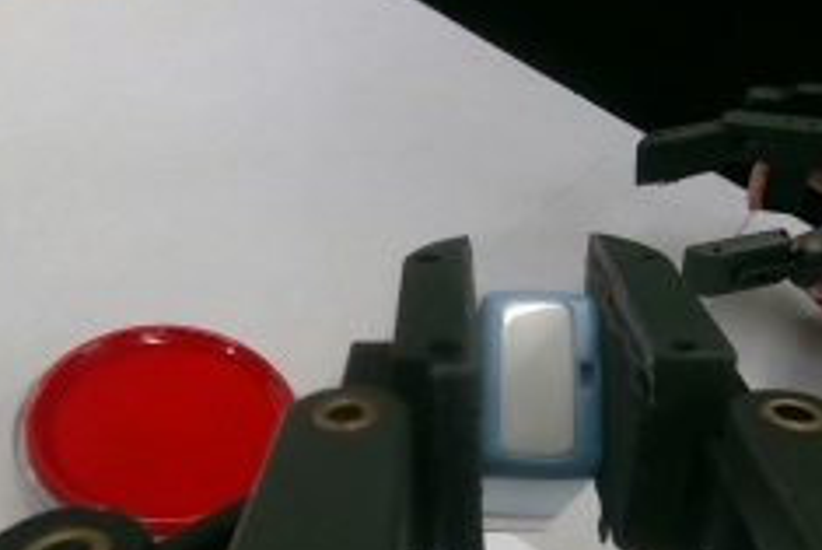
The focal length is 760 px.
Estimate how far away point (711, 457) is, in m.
0.085
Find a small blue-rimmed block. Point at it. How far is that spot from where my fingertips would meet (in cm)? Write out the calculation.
Where the fingertips would meet: at (509, 342), depth ≈ 10.8 cm
Small blue-rimmed block: at (540, 327), depth ≈ 10.2 cm
Ahead = object depth - fingertip depth = 10.2 - 10.8 = -0.6 cm
Right of the fingertips ≈ 0.4 cm
Down from the fingertips ≈ -0.2 cm
Distance = √(ahead² + right² + down²) = √((-0.6)² + 0.4² + (-0.2)²) = 0.7 cm
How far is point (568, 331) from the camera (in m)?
0.103
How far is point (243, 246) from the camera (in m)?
0.304
